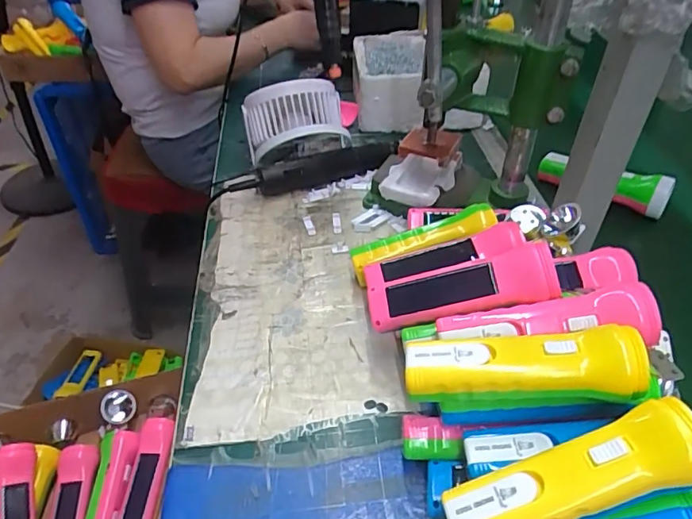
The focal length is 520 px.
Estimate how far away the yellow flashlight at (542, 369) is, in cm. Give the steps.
Opposite edges: (405, 364), (650, 363)
Real span ≈ 17.0 cm
Span in the image = √((650 − 405)² + (364 − 363)²) = 245 px
Distance = focal length × real span ÷ span in the image = 520 × 17.0 ÷ 245 = 36.1 cm
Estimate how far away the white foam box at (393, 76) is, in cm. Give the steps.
Opposite edges: (389, 33), (389, 133)
Real span ≈ 16.9 cm
Span in the image = 133 − 33 = 100 px
Distance = focal length × real span ÷ span in the image = 520 × 16.9 ÷ 100 = 87.9 cm
